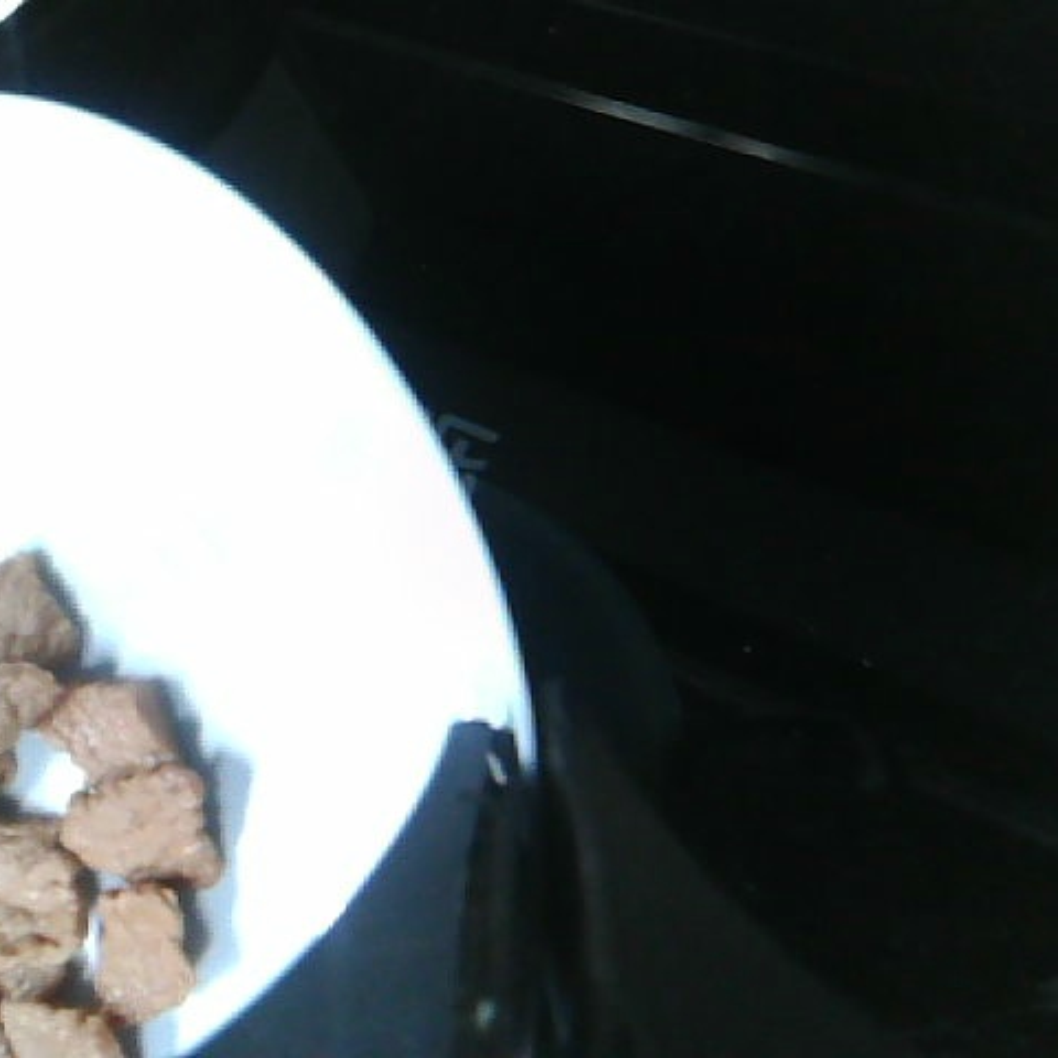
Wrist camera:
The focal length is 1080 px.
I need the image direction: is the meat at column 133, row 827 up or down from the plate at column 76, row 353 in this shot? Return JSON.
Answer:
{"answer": "down"}
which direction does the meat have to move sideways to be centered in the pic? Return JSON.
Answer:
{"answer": "right"}
